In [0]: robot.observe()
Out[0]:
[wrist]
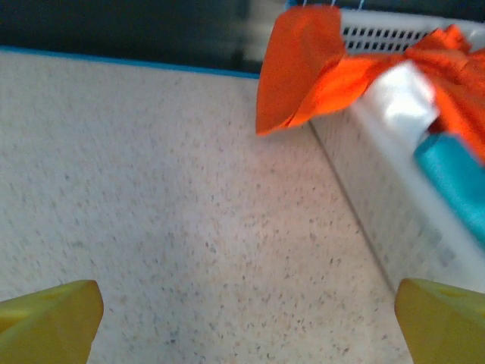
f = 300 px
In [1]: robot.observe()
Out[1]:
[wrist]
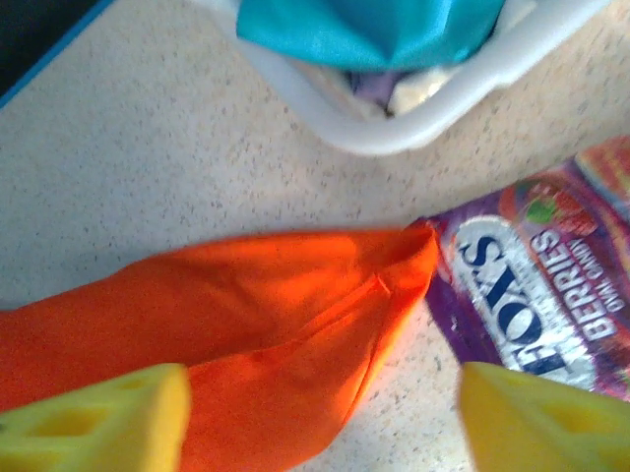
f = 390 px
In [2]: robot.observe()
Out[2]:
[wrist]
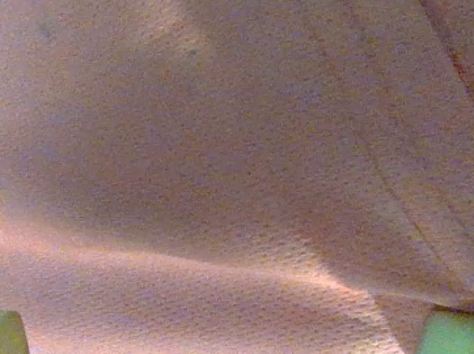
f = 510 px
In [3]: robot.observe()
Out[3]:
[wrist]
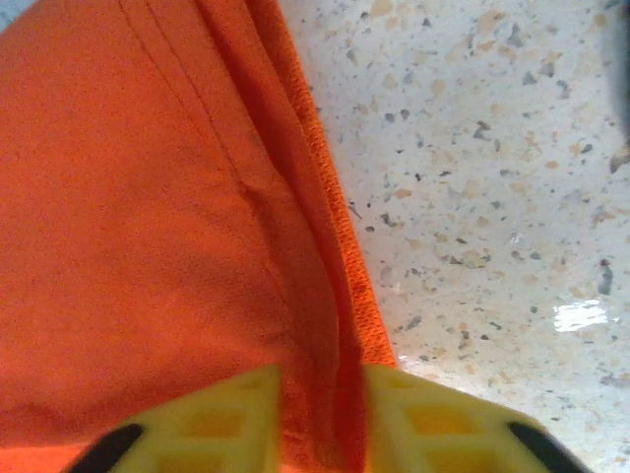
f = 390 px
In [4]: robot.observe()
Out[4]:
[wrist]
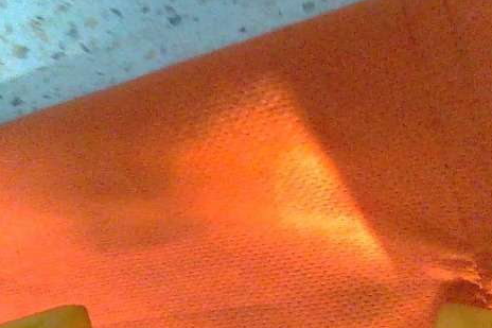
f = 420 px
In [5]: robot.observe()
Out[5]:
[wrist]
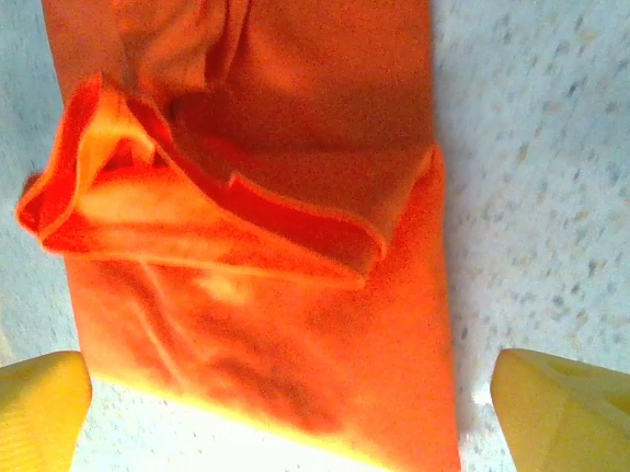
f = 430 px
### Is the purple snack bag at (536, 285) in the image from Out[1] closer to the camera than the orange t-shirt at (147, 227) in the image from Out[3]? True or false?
False

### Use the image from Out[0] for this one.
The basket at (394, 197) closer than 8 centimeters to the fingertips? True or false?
False

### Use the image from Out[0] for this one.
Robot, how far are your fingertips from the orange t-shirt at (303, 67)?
20.6 centimeters

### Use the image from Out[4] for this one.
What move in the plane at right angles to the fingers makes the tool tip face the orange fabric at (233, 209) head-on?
0.7 centimeters to the left, then 1.9 centimeters up

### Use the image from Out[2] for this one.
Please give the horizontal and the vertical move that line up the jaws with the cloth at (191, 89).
0.6 centimeters to the left, then 4.0 centimeters up

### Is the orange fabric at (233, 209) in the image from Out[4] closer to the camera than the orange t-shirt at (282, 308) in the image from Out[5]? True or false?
True

